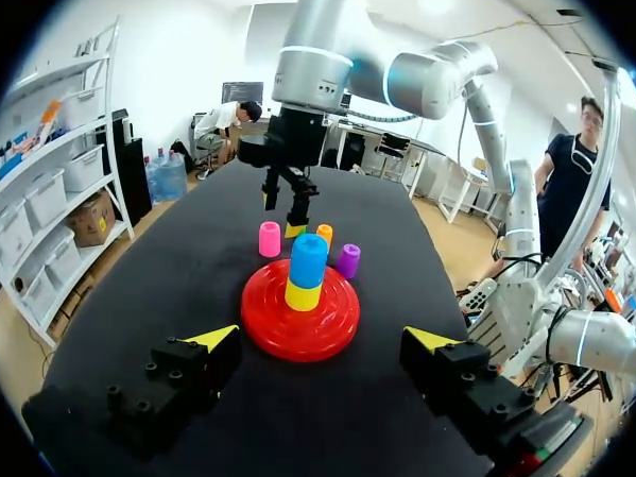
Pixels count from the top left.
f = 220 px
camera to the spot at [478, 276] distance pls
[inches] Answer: 62.9 inches.
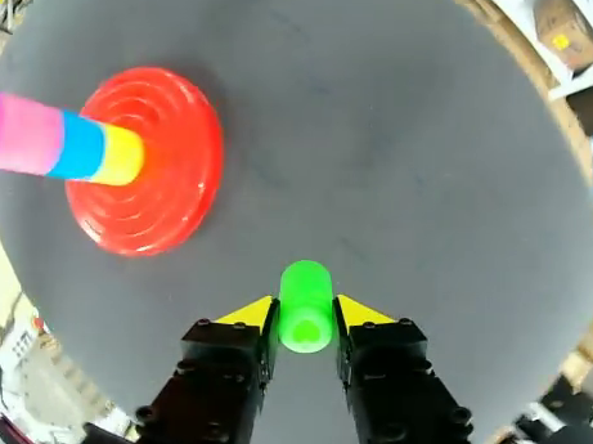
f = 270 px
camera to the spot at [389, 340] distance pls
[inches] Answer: 2.9 inches.
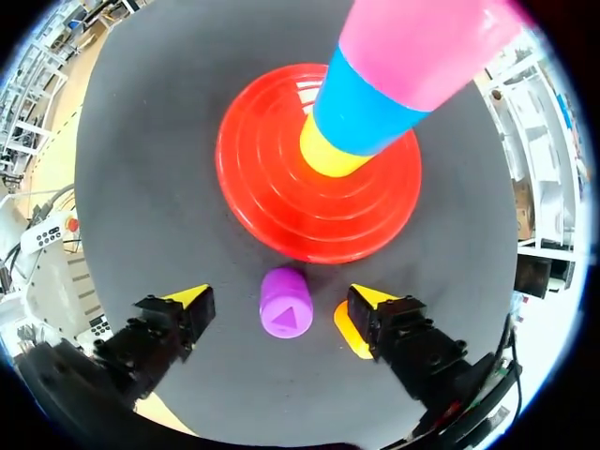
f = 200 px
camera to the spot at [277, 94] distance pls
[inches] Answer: 5.2 inches.
